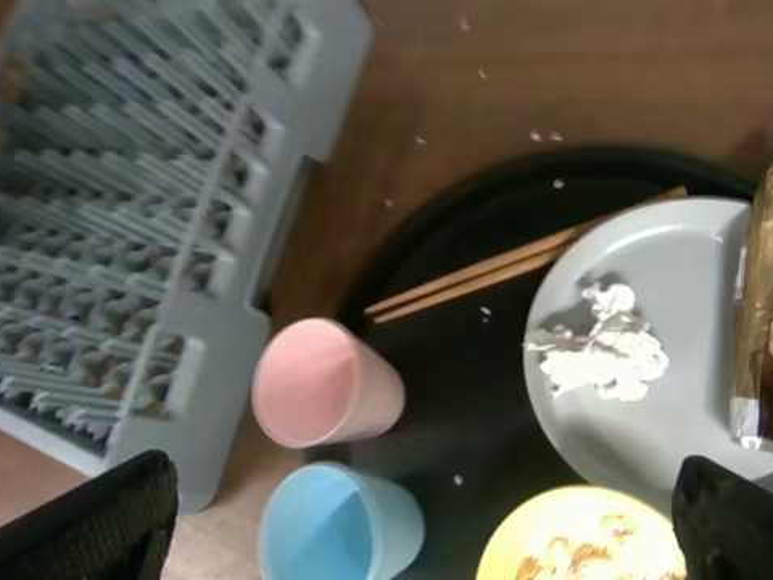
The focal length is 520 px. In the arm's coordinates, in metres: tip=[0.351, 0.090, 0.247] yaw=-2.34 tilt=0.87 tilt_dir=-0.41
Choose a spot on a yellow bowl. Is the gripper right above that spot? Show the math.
Yellow bowl: pixel (564, 513)
Going straight down, the gripper lands at: (577, 488)
Gap right in the picture ~ -0.009 m
Gap up in the picture ~ -0.013 m
Picture right, in the arm's axes = (cos(yaw), sin(yaw)) = (cos(-2.34), sin(-2.34)) = (-0.696, -0.718)
Picture up, in the arm's axes = (-sin(yaw), cos(yaw)) = (0.718, -0.696)
Move = gap right * picture right + gap up * picture up = -0.009 * (-0.696, -0.718) + (-0.013) * (0.718, -0.696) = (-0.003, 0.016) m
New position = tip + move = (0.351, 0.090) + (-0.003, 0.016) = (0.348, 0.106) m
Distance to move = sqrt((-0.003)**2 + 0.016**2) = 0.016 m
Lined up (within 0.02 m)? 0.016 < 0.02, so yes
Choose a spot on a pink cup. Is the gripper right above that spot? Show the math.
Pink cup: pixel (327, 392)
Going straight down, the gripper lands at: (577, 488)
Gap right in the picture ~ -0.159 m
Gap up in the picture ~ 0.061 m
Picture right, in the arm's axes = (cos(yaw), sin(yaw)) = (cos(-2.34), sin(-2.34)) = (-0.696, -0.718)
Picture up, in the arm's axes = (-sin(yaw), cos(yaw)) = (0.718, -0.696)
Move = gap right * picture right + gap up * picture up = -0.159 * (-0.696, -0.718) + 0.061 * (0.718, -0.696) = (0.154, 0.072) m
New position = tip + move = (0.351, 0.090) + (0.154, 0.072) = (0.505, 0.162) m
Distance to move = sqrt(0.154**2 + 0.072**2) = 0.170 m
Lined up (within 0.02 m)? 0.170 >= 0.02, so no
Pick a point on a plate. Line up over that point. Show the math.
Plate: pixel (664, 248)
Going straight down, the gripper lands at: (577, 488)
Gap right in the picture ~ 0.063 m
Gap up in the picture ~ 0.142 m
Picture right, in the arm's axes = (cos(yaw), sin(yaw)) = (cos(-2.34), sin(-2.34)) = (-0.696, -0.718)
Picture up, in the arm's axes = (-sin(yaw), cos(yaw)) = (0.718, -0.696)
Move = gap right * picture right + gap up * picture up = 0.063 * (-0.696, -0.718) + 0.142 * (0.718, -0.696) = (0.058, -0.144) m
New position = tip + move = (0.351, 0.090) + (0.058, -0.144) = (0.409, -0.054) m
Distance to move = sqrt(0.058**2 + (-0.144)**2) = 0.155 m
Lined up before the move (within 0.02 m)? 0.155 >= 0.02, so no
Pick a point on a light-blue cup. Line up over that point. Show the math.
Light-blue cup: pixel (342, 521)
Going straight down, the gripper lands at: (577, 488)
Gap right in the picture ~ -0.150 m
Gap up in the picture ~ -0.020 m
Picture right, in the arm's axes = (cos(yaw), sin(yaw)) = (cos(-2.34), sin(-2.34)) = (-0.696, -0.718)
Picture up, in the arm's axes = (-sin(yaw), cos(yaw)) = (0.718, -0.696)
Move = gap right * picture right + gap up * picture up = -0.150 * (-0.696, -0.718) + (-0.020) * (0.718, -0.696) = (0.090, 0.122) m
New position = tip + move = (0.351, 0.090) + (0.090, 0.122) = (0.441, 0.212) m
Distance to move = sqrt(0.090**2 + 0.122**2) = 0.152 m
Lined up before the move (within 0.02 m)? 0.152 >= 0.02, so no
